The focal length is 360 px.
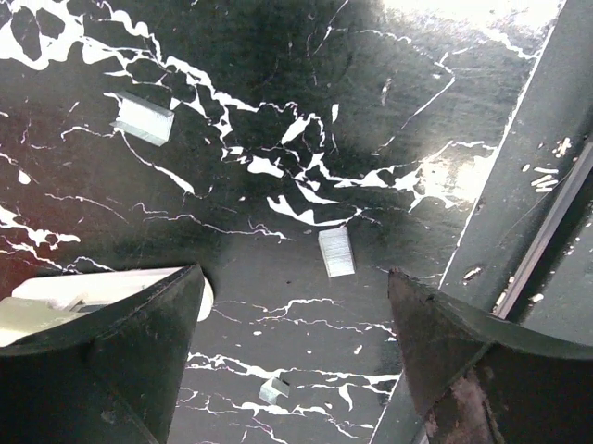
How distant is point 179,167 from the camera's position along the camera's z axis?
0.500ft

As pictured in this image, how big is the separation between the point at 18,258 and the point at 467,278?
23.2 cm

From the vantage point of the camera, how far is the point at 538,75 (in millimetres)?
132

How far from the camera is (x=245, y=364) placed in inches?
8.13

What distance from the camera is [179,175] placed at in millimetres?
154

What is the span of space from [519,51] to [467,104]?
22mm

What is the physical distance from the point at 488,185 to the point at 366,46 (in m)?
0.084

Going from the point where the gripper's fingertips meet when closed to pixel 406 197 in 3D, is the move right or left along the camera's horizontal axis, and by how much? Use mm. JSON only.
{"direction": "right", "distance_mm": 47}

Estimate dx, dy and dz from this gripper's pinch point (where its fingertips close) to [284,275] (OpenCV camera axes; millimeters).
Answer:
(-4, 5, 24)

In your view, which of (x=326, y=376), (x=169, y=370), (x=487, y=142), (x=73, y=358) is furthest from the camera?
(x=326, y=376)

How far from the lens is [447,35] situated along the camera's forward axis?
0.120m

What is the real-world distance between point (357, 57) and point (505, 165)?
0.268 ft

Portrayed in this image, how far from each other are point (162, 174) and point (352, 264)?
0.093m

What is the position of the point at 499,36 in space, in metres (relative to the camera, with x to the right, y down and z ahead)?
(0.067, -0.063, 0.118)

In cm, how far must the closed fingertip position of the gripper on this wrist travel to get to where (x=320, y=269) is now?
2.4

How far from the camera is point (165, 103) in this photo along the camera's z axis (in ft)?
0.460

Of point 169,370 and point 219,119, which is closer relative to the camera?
point 169,370

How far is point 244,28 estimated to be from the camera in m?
0.125

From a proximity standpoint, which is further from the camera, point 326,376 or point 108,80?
point 326,376

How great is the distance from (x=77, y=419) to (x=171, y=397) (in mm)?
51

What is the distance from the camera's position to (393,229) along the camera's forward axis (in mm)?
156

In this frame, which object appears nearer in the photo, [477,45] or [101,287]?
[477,45]

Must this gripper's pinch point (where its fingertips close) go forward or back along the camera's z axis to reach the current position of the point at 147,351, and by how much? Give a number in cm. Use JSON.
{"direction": "back", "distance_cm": 5.4}

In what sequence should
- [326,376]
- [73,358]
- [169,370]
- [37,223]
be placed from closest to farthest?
1. [73,358]
2. [169,370]
3. [37,223]
4. [326,376]

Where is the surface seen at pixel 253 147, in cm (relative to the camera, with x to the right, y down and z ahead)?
(-1.8, -3.1, 14.5)

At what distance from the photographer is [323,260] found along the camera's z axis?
16.7 cm

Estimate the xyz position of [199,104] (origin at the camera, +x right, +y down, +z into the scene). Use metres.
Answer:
(-0.038, -0.047, 0.139)
